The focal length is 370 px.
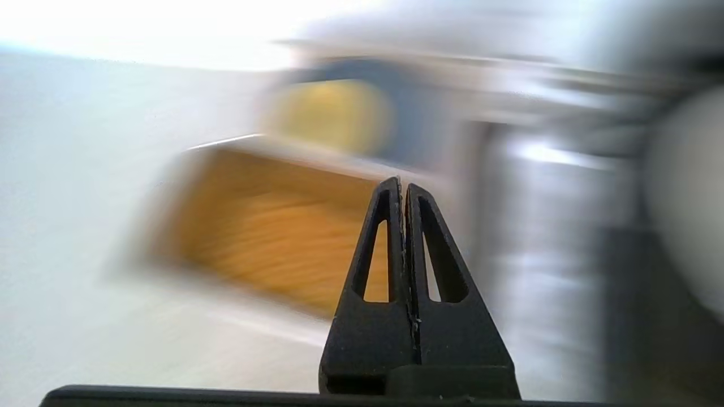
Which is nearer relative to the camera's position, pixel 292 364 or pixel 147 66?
pixel 292 364

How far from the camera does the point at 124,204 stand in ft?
1.552

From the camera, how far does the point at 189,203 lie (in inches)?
15.47

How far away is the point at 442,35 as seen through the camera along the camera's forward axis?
46.3 cm

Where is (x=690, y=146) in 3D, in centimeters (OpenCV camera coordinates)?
(33.7, -6.5, 37.6)

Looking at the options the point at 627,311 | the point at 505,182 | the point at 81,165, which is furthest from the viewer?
the point at 81,165

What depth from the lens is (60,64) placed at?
0.583 meters

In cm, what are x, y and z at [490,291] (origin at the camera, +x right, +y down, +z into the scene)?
(13.6, 8.8, 39.1)

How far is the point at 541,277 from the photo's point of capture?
38.8cm

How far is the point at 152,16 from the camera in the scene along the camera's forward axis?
493mm

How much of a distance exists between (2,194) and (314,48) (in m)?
0.465

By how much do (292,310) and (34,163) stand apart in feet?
1.430

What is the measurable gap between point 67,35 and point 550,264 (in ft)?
2.393

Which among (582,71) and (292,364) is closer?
(292,364)

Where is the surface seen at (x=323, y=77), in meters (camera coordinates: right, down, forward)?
(-0.054, -0.182, 0.506)

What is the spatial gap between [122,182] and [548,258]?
536 millimetres

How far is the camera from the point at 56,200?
48.2cm

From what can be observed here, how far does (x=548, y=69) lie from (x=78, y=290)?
2.109ft

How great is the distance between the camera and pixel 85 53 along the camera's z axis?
1.846 ft

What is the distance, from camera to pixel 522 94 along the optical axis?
1.556ft

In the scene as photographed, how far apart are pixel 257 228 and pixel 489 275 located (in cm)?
26.8

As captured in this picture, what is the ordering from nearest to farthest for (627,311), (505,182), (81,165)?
(627,311)
(505,182)
(81,165)

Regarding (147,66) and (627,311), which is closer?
(627,311)
